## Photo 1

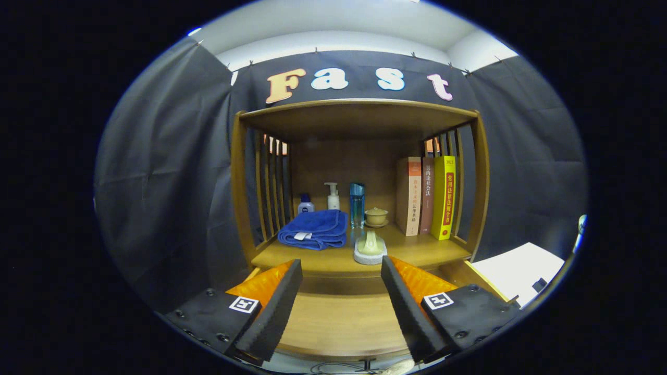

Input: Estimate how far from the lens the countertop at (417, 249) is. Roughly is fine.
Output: 39 centimeters from the camera.
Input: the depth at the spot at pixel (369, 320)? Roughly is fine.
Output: It's roughly 27 centimeters from the lens.
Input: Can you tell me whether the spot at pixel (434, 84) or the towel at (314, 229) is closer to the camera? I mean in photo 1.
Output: The towel at (314, 229).
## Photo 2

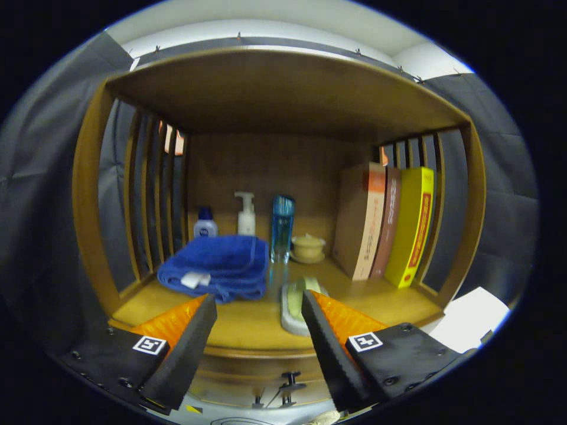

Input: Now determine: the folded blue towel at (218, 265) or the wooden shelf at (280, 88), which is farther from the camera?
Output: The folded blue towel is the farther one.
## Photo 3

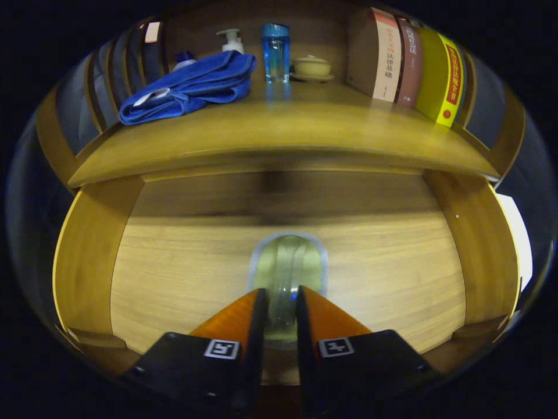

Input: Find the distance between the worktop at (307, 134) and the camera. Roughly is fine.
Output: 13 centimeters.
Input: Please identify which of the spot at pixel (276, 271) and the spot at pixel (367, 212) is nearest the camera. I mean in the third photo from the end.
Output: The spot at pixel (276, 271), by the look of it.
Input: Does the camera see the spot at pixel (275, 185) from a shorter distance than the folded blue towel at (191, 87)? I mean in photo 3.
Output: no
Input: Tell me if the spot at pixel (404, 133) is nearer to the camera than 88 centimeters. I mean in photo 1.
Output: yes
